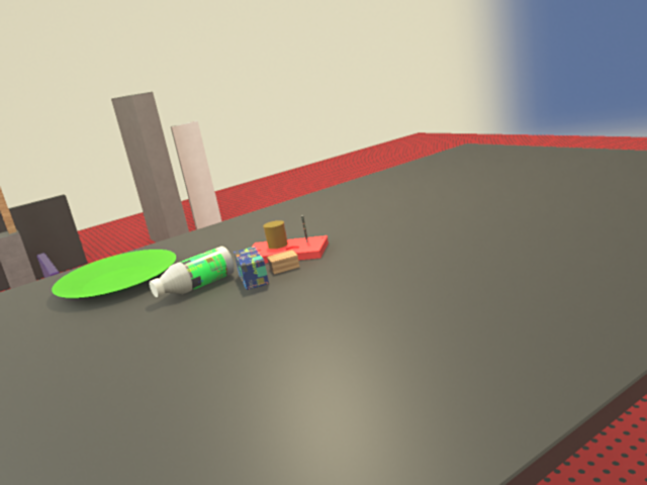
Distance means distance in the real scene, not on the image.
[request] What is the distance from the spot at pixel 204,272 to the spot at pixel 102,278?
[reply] 296 mm
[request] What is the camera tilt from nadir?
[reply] 72°
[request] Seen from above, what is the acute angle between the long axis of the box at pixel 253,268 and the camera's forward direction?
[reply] 14°
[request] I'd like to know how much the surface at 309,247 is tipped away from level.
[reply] 2°
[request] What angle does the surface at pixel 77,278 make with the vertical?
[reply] 69°
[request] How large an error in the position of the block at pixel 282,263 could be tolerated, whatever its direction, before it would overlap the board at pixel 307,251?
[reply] 8 mm
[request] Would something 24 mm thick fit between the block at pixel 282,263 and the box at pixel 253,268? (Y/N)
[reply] N
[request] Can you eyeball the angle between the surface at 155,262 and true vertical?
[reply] 70°
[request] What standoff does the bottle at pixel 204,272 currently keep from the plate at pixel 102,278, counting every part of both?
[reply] 56 mm
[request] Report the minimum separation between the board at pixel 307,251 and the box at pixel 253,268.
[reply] 32 mm
